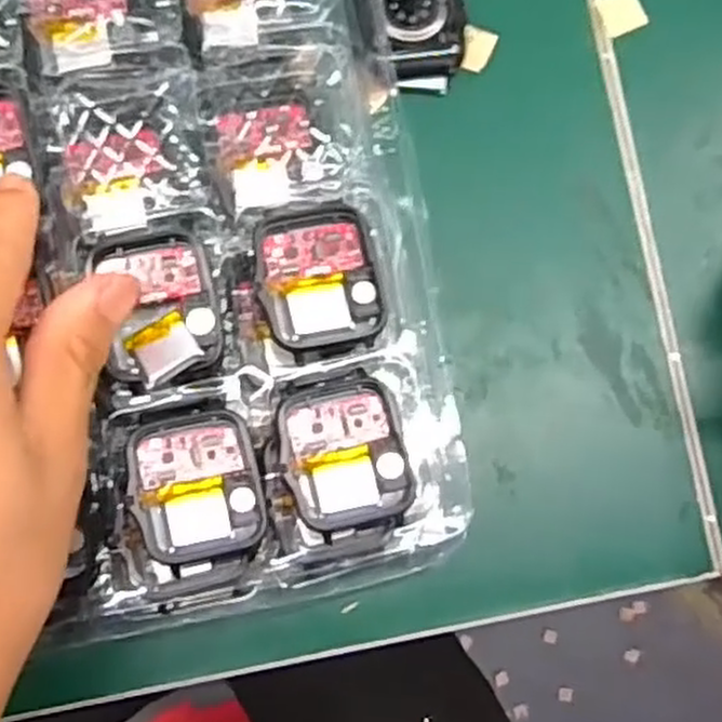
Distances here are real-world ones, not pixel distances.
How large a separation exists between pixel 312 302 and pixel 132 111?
0.084 m

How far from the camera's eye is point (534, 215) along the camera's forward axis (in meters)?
0.308

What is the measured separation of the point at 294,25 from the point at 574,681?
0.936 m

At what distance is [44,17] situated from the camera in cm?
27.7

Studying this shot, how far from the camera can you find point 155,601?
24.6 cm

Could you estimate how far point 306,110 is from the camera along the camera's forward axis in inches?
10.82

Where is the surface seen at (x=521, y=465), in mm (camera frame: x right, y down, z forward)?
(56, 37, 288)

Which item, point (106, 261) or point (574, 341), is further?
point (574, 341)

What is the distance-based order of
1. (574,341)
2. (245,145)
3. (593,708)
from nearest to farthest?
(245,145)
(574,341)
(593,708)

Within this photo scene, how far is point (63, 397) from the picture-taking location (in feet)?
0.717

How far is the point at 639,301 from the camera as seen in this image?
0.303 m

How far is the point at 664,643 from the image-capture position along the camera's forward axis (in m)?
0.981

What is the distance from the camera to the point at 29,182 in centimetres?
25.7

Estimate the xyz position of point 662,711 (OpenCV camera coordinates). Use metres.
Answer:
(0.371, 0.433, 0.981)

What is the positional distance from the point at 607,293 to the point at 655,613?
0.803m

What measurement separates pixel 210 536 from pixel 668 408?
0.167 meters

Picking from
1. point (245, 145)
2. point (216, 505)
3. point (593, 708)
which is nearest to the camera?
point (216, 505)

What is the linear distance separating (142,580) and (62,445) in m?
0.056

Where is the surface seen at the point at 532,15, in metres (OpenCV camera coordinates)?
(0.062, -0.124, 0.319)

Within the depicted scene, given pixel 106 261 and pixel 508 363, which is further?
pixel 508 363

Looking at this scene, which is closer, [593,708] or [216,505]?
[216,505]

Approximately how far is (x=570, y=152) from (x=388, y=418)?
5.05 inches

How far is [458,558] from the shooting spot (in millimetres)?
278
